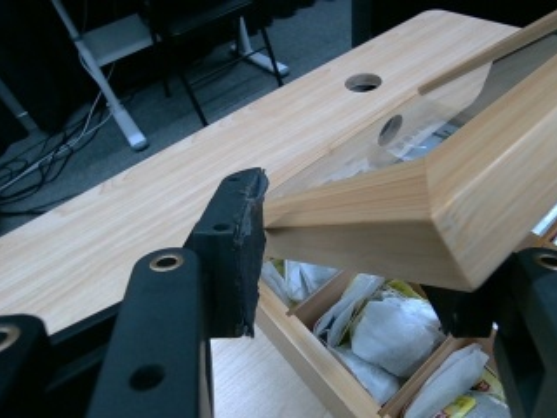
Prompt: I'd like the distance from the camera to the spot at pixel (61, 105). I need it in cm.
Response: about 195.6 cm

Prompt: Tell me the distance from the camera to the spot at pixel (336, 370). I need it in cm.
Response: about 18.5 cm

Prompt: The spot at pixel (11, 133) or the spot at pixel (228, 326): which one is farther away from the camera?
Response: the spot at pixel (11, 133)

Prompt: Is the spot at pixel (517, 305) more than 3.9 cm from where the picture was taken?
Response: yes

Prompt: Give an estimate of the distance between the spot at pixel (11, 133) and the spot at pixel (517, 305). I need it in cm.
Response: about 234.1 cm

